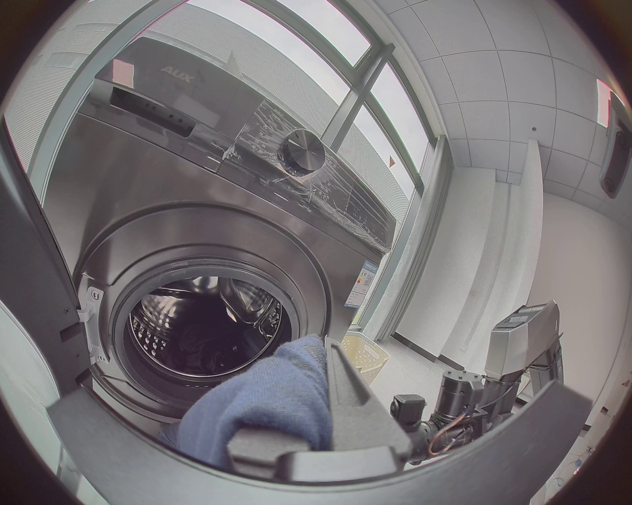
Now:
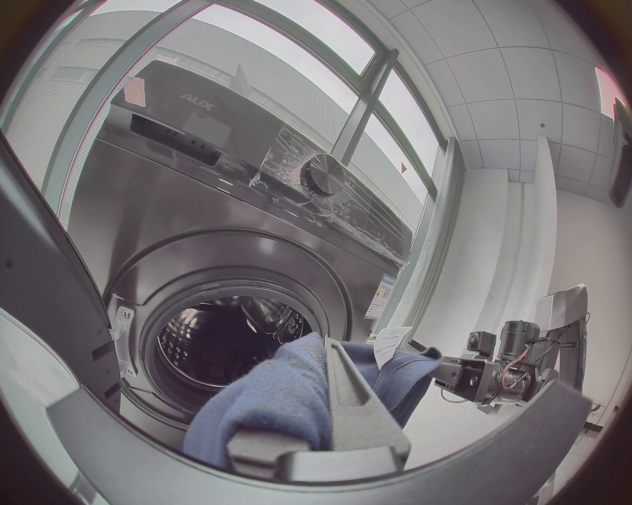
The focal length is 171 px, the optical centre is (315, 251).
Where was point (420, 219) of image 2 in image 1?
[405, 213]
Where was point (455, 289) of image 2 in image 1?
[438, 283]
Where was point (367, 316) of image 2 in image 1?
[348, 304]
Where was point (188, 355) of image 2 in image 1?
[167, 345]
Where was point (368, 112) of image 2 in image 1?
[359, 103]
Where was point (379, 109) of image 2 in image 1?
[371, 101]
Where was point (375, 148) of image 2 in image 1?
[363, 140]
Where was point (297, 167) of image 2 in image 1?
[275, 142]
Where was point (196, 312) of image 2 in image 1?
[174, 299]
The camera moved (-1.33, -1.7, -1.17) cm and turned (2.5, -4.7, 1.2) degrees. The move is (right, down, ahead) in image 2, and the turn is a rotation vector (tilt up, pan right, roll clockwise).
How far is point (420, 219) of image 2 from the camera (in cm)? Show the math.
In image 1: (405, 213)
Lens distortion: too large to triangulate
Depth ~ 189.5 cm
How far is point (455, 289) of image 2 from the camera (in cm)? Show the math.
In image 1: (438, 283)
Lens distortion: too large to triangulate
Depth ~ 180.3 cm
